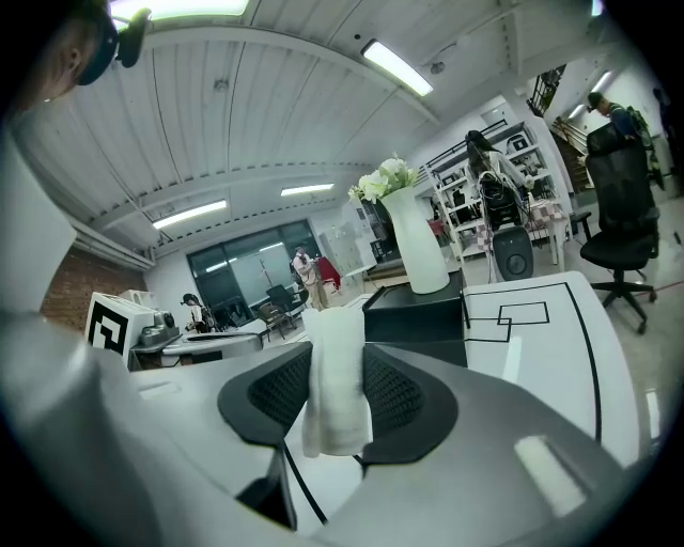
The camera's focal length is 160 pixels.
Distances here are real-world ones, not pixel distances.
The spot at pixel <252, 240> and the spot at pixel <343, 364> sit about 15.7 feet from each other.
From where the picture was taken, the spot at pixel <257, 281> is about 13.1 feet away.
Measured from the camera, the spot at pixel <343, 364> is 0.3 feet away.
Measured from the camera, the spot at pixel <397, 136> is 9.1 feet away.
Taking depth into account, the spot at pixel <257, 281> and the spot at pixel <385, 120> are 15.0 feet apart.
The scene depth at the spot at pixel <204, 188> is 5.9 feet.
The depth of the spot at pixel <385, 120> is 7.2 feet.
